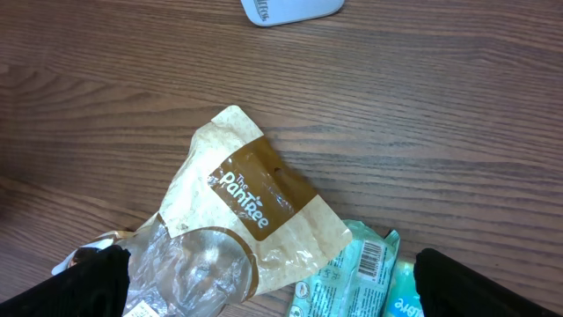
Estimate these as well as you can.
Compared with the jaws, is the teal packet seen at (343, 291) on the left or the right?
Confirmed: right.
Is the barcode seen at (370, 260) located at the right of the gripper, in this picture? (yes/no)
yes
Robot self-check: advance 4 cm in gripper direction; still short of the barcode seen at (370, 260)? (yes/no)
yes
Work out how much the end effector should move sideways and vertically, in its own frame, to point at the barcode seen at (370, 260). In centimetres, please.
Go 7.0 cm right and 9.2 cm down.
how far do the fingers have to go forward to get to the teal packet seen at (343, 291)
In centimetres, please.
It's 8.6 cm.
